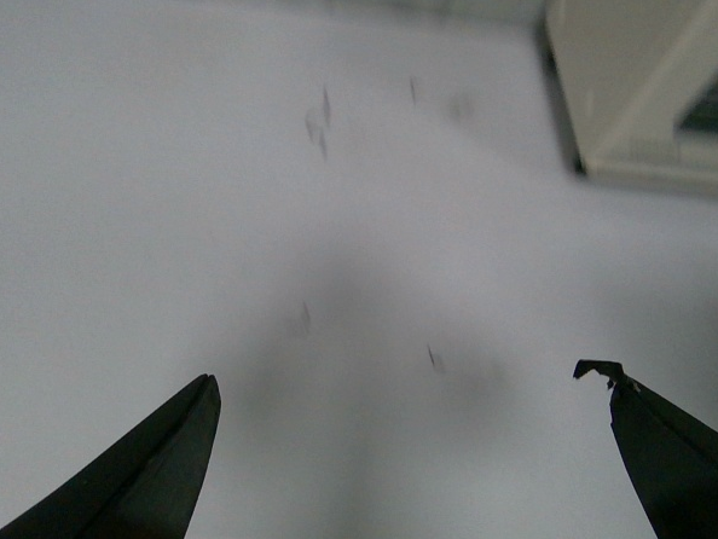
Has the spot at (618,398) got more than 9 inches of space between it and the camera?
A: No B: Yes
A: No
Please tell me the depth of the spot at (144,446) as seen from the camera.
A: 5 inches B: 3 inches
B: 3 inches
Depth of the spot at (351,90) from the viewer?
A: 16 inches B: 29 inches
A: 16 inches
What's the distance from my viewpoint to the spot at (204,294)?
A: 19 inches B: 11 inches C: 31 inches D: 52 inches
B: 11 inches
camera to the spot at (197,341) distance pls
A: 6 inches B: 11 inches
B: 11 inches
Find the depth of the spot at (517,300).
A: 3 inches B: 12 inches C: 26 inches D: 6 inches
B: 12 inches
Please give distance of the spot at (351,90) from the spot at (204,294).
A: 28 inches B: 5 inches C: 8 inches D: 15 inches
C: 8 inches
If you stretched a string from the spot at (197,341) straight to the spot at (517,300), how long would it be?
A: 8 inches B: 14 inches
A: 8 inches
